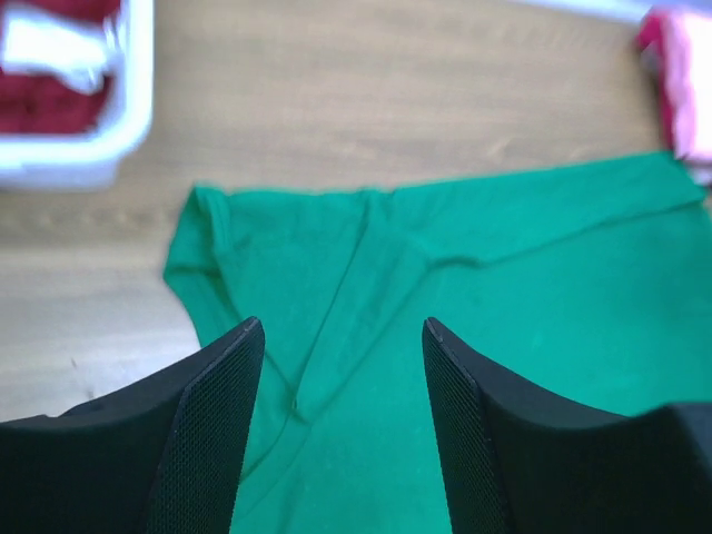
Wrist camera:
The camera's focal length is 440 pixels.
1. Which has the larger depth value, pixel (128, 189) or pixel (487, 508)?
pixel (128, 189)
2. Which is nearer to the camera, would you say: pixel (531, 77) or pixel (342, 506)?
pixel (342, 506)
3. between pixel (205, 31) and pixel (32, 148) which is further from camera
pixel (205, 31)
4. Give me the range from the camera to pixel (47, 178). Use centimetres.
29.4 cm
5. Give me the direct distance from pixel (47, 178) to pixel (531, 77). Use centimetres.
50.7 cm
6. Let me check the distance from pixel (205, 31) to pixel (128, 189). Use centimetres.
17.7 cm
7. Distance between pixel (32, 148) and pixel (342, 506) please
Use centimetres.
29.3 cm
